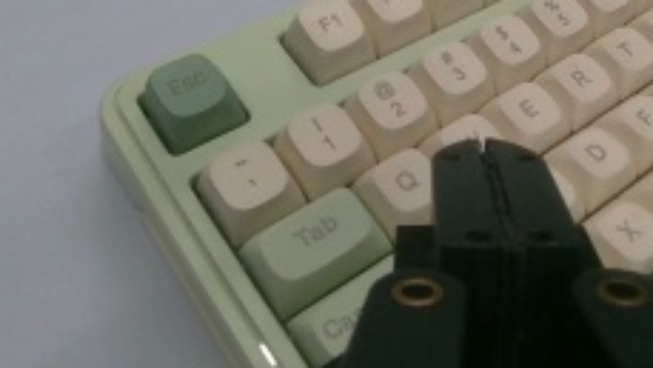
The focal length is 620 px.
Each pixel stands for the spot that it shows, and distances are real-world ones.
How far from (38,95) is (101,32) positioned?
0.029 meters

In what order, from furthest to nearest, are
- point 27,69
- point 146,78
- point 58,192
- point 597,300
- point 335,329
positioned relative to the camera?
point 27,69 > point 58,192 > point 146,78 > point 335,329 > point 597,300

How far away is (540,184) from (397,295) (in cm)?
2.8

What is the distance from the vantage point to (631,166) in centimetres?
13.9

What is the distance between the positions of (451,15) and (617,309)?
0.120 m

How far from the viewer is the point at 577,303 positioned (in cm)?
6.4

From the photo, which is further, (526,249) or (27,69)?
(27,69)

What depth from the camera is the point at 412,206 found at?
13.3 centimetres

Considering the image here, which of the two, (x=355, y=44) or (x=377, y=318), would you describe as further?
(x=355, y=44)

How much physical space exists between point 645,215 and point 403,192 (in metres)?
0.055

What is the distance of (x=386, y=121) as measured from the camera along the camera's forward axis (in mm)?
142

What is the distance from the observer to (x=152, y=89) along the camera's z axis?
0.143m

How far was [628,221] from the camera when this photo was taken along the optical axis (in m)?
0.130

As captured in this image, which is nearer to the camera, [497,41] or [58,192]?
[497,41]

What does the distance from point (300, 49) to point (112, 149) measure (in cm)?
5.0

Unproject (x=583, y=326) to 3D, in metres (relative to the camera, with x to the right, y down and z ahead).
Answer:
(0.027, 0.015, 0.062)

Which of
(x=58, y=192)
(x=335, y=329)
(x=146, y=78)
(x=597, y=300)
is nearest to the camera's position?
(x=597, y=300)

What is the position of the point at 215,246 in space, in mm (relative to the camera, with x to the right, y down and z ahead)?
(-22, 13, 134)

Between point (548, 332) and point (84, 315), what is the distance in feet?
0.388

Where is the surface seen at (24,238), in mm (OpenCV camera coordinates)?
(-75, 13, 168)

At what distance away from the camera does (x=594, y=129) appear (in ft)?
0.471

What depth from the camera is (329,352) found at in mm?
117

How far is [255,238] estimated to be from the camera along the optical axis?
13.0 centimetres
